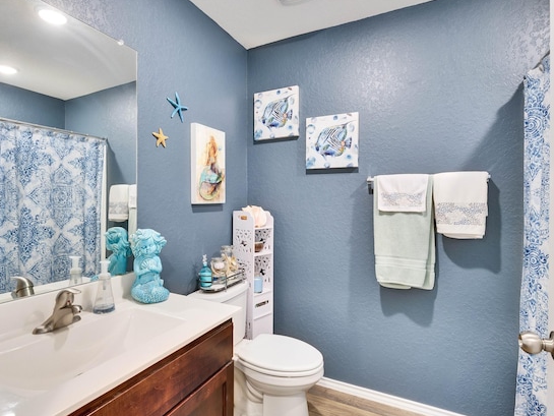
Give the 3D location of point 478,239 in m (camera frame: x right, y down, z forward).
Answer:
(1.07, 0.17, 1.66)

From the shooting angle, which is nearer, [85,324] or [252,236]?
[85,324]

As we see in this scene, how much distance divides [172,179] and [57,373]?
955mm

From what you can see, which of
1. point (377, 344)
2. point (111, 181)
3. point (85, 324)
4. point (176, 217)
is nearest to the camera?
point (85, 324)

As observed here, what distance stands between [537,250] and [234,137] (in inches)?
67.5

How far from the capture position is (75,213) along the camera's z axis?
1.13 metres

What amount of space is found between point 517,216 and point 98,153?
203cm

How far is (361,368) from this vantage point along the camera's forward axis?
1.90 m

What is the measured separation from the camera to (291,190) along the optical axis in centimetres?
209

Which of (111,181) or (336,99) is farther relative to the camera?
(336,99)

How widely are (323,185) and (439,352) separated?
3.84ft

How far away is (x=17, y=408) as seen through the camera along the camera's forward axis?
54 cm

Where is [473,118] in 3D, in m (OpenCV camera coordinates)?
(1.05, -0.48, 1.67)

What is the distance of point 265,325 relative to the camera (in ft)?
6.56

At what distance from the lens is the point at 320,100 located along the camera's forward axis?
1989 mm

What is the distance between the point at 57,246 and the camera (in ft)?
3.48

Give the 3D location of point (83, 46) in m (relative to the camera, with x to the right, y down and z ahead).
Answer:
(-0.77, -0.64, 1.14)

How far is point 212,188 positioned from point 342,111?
3.14 ft

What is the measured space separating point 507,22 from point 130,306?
2.25m

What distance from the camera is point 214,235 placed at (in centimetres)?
188

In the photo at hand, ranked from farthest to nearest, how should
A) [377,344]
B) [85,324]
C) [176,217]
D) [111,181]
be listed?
1. [377,344]
2. [176,217]
3. [111,181]
4. [85,324]

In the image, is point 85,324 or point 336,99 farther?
point 336,99

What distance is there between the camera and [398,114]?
5.94 ft
